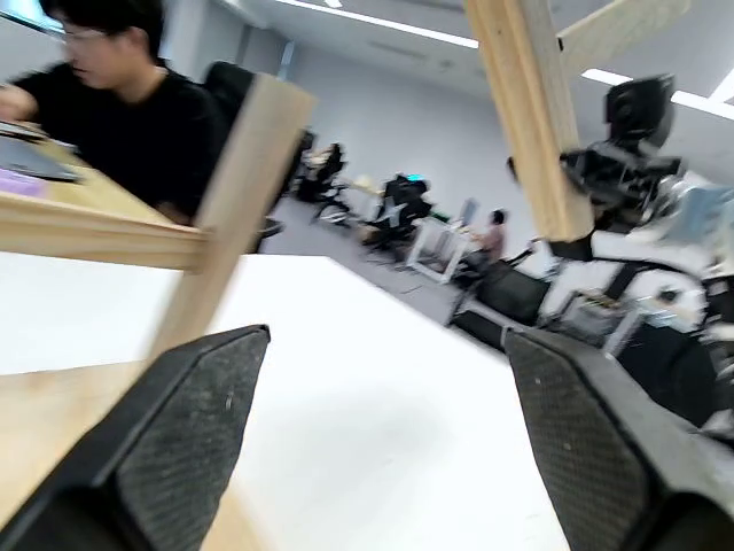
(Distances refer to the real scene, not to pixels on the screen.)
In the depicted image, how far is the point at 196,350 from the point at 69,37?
1.107 metres

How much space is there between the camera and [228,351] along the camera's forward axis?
76 millimetres

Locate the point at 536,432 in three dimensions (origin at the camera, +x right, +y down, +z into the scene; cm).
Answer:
(3.6, 3.0, 8.0)

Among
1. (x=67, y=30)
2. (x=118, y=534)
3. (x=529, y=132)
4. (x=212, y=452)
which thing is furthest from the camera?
(x=67, y=30)

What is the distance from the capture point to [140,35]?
787 millimetres

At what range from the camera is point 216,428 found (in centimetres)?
7.1

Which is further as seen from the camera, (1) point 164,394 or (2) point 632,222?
(2) point 632,222

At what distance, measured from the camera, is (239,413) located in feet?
0.270

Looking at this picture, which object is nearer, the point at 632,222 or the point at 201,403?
the point at 201,403

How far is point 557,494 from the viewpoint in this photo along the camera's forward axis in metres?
0.071

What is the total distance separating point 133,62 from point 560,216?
1016mm

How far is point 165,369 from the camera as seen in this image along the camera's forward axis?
0.064 metres

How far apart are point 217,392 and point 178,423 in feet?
0.041

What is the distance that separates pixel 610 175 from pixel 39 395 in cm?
41.1

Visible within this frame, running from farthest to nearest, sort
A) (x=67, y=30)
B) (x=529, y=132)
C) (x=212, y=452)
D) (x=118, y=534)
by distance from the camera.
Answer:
(x=67, y=30) → (x=529, y=132) → (x=212, y=452) → (x=118, y=534)

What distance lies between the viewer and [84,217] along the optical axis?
0.435 ft

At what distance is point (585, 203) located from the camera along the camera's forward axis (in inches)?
10.64

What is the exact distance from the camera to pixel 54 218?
0.125 m

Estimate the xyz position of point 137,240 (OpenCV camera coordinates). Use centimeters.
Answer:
(-10.4, -2.6, 15.0)

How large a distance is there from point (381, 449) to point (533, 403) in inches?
10.74

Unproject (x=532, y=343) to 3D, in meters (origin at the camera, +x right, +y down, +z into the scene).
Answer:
(0.036, 0.010, 0.081)

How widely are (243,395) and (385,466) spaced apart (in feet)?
0.857
